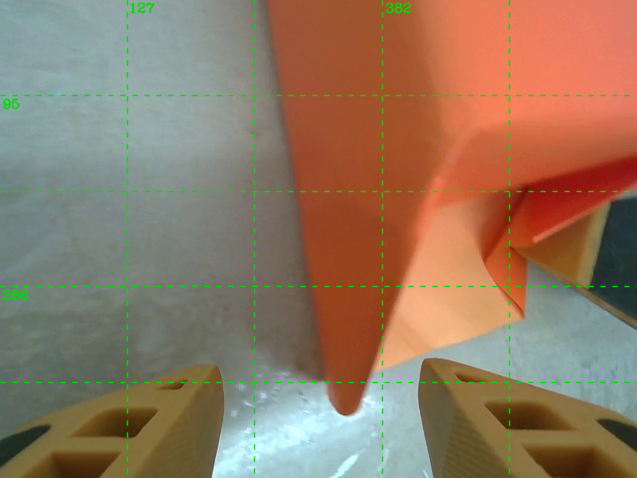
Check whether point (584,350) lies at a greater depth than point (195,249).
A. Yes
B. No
A
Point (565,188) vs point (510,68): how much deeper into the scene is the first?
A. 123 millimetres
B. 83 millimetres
B
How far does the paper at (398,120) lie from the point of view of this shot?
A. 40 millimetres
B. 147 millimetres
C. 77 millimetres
C
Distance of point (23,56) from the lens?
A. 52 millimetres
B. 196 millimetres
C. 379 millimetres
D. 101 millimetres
D
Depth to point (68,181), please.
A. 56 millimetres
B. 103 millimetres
B
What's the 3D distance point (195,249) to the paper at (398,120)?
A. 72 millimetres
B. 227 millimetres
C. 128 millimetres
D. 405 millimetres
A
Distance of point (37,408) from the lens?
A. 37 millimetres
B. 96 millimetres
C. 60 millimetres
B
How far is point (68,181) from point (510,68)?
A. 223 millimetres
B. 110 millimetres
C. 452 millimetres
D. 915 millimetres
B
